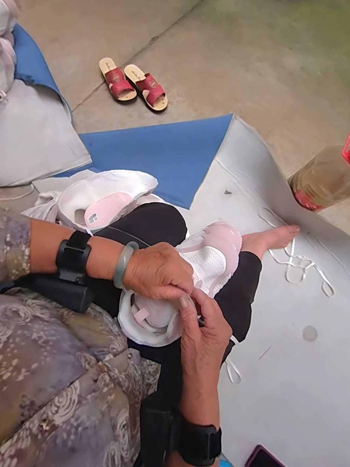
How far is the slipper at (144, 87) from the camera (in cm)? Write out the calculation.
Edge pixels: (130, 64), (164, 109)
Physical size across the line of sight: about 23.1 cm
Size in the image = sqrt((164 - 130)^2 + (109 - 64)^2) = 56 px
Focal length: about 220 px
Depth = focal length * physical size / size in the image = 220 * 23.1 / 56 = 90.8 cm
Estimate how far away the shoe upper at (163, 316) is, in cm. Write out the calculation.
Edge pixels: (124, 334), (241, 236)
Physical size across the line of sight: about 27.4 cm
Size in the image = sqrt((241 - 124)^2 + (334 - 236)^2) = 153 px
Depth = focal length * physical size / size in the image = 220 * 27.4 / 153 = 39.4 cm
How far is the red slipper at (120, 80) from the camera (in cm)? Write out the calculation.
Edge pixels: (101, 59), (130, 101)
Physical size across the line of sight: about 21.0 cm
Size in the image = sqrt((130 - 101)^2 + (101 - 59)^2) = 51 px
Depth = focal length * physical size / size in the image = 220 * 21.0 / 51 = 90.6 cm
